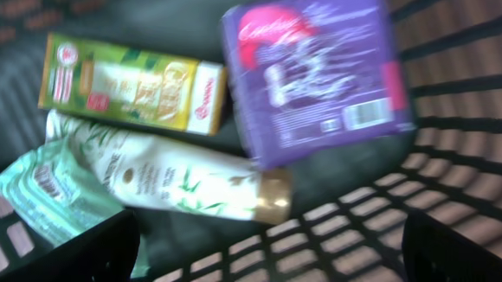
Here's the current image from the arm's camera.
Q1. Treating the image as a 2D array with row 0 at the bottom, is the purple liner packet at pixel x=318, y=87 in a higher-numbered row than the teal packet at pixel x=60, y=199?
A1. Yes

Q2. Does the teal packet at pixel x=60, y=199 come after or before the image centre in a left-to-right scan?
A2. Before

